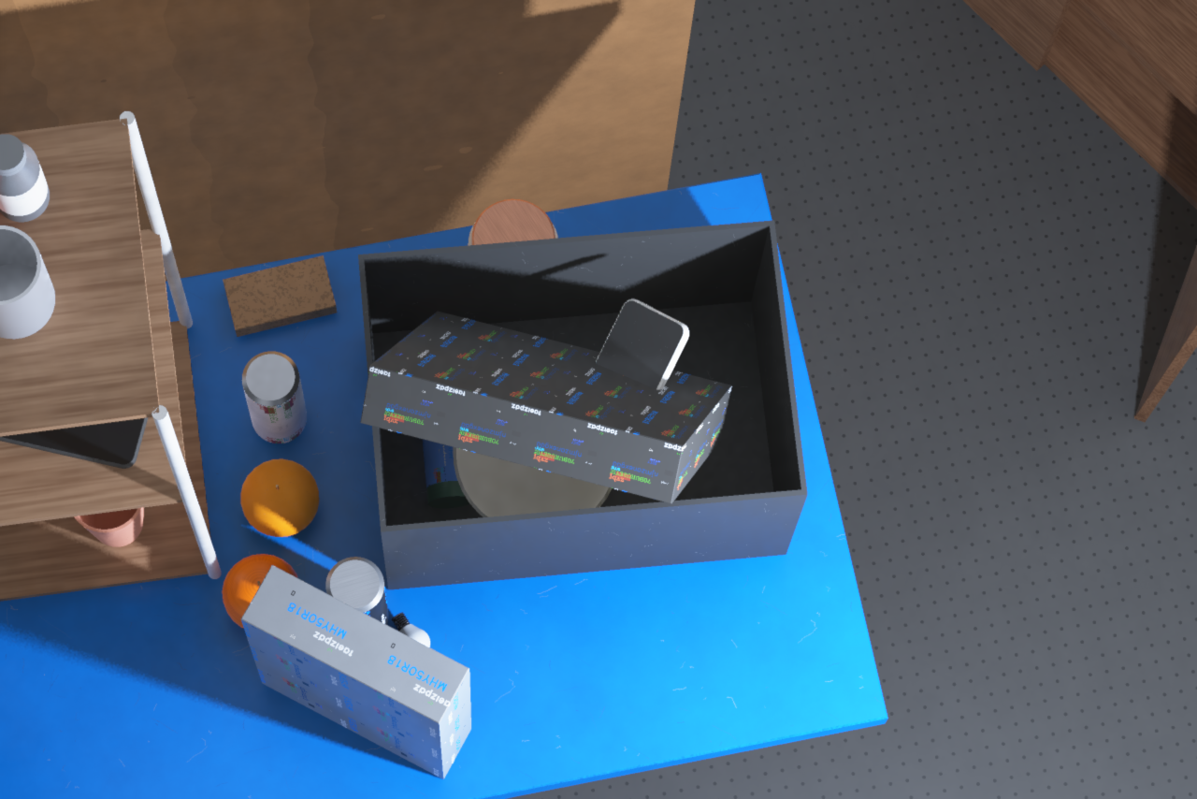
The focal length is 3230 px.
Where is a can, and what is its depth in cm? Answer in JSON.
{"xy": [274, 397], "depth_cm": 296.7}
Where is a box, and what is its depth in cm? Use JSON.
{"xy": [544, 406], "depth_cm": 278.9}
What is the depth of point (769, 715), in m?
3.033
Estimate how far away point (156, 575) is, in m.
3.044
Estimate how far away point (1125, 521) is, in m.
3.966
